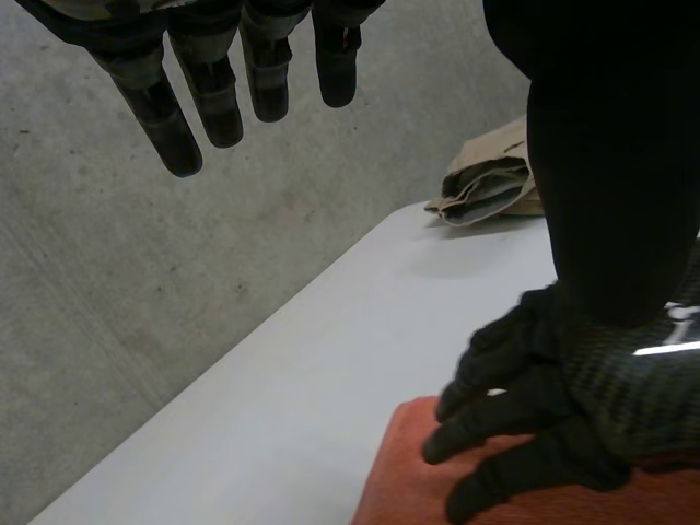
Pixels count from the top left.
Q1. What's the z-distance of the point at [198, 477] from the camera, in centimeters?
A1. 44.3

Q2. What's the z-distance of the point at [253, 510] from the camera, in centimeters?
A2. 36.3

Q3. What's the z-distance of the point at [502, 294] from the camera, in centimeters?
A3. 47.2

Q4. What's the z-distance of the point at [199, 304] from the camera, in centimeters?
A4. 70.6

Q5. What's the z-distance of the point at [43, 224] from the camera, in centimeters?
A5. 57.5

Q6. What's the z-distance of the point at [316, 124] from the camera, in centimeters?
A6. 88.8

Q7. I'd like the distance from the camera to the point at [322, 399]. Report lengths in centimeters.
A7. 46.0

